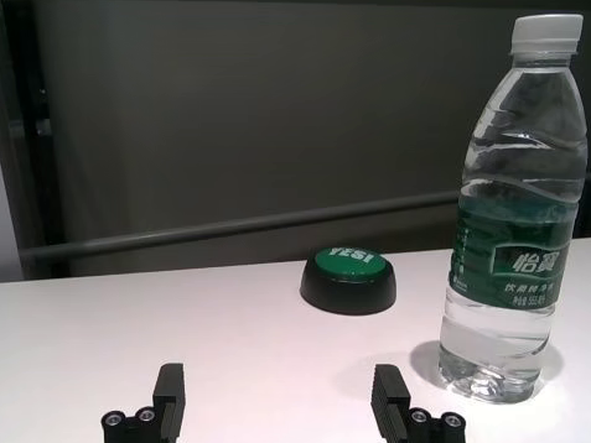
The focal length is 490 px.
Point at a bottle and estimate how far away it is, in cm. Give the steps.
Pixel: (523, 178)
Opposite edges: (486, 400), (550, 15)
Size in the image = √((550 − 486)² + (400 − 15)²) = 390 px
Actual size ≈ 22.1 cm
Depth = focal length × actual size ÷ size in the image = 490 × 22.1 ÷ 390 = 27.8 cm
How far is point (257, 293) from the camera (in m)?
0.448
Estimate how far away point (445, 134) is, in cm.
104.4
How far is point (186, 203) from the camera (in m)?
0.911
